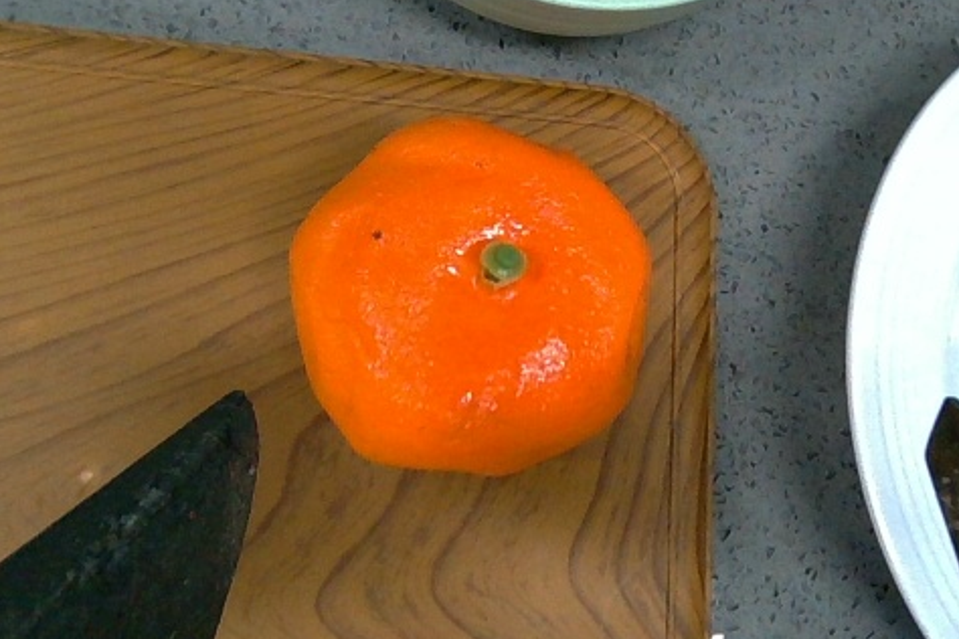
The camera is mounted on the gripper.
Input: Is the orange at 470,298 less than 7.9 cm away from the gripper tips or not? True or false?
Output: true
